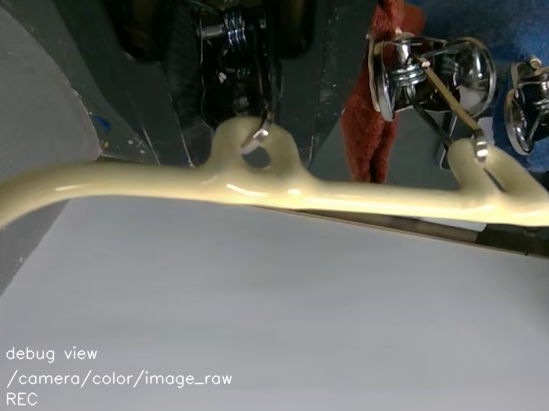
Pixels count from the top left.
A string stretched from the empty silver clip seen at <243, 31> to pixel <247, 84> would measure 0.9cm.
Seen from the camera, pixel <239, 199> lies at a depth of 6.3cm.
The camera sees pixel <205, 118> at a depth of 7.4cm.
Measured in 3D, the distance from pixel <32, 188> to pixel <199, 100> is 3.5cm.
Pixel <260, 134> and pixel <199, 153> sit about 1.5cm from each other.
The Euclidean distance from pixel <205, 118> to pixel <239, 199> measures 2.1cm.
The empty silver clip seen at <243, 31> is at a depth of 6.8cm.
